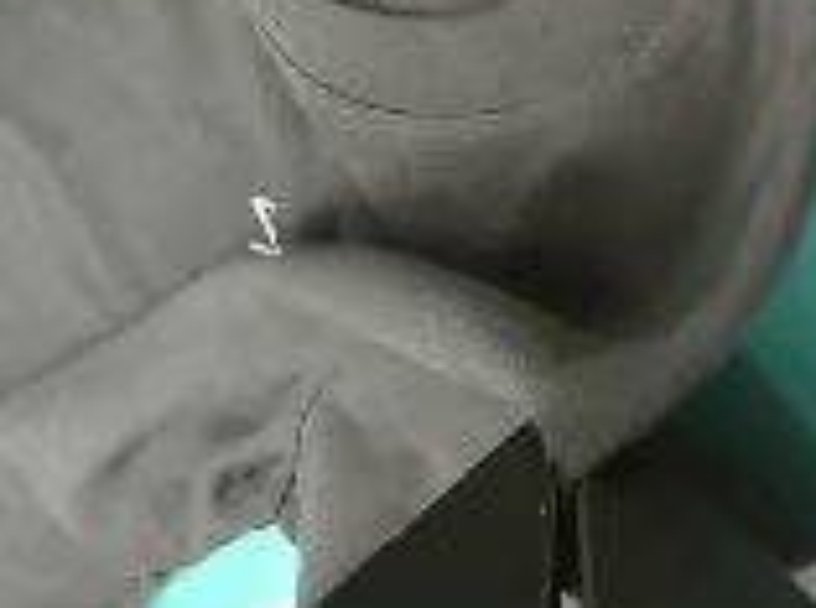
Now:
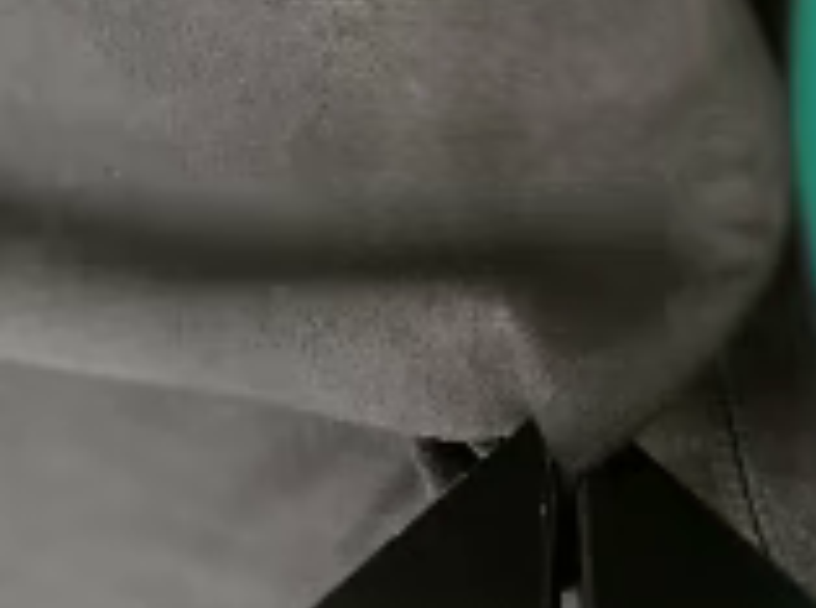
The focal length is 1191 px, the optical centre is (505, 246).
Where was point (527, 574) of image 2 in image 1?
on the gripper
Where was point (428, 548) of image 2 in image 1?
on the gripper
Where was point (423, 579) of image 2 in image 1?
on the gripper
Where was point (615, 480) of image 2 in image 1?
on the gripper
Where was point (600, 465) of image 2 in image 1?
on the gripper
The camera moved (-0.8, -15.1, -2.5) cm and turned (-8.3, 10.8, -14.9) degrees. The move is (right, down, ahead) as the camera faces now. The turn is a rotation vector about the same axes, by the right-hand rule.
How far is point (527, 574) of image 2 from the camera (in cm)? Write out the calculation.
In image 1: it moves with the camera, so can't triangulate
Depth ≈ 12.2 cm
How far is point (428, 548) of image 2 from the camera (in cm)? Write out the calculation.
In image 1: it moves with the camera, so can't triangulate
Depth ≈ 12.0 cm
